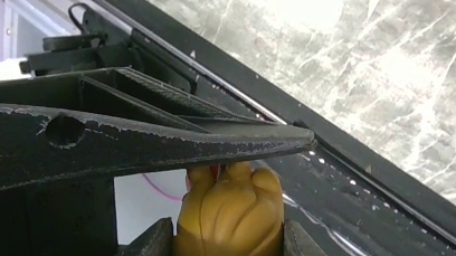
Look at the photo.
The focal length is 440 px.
Q: how much to nudge the hand left or right for the toy @ (228, 239)
Use centimeters.
A: right: 0.1 centimeters
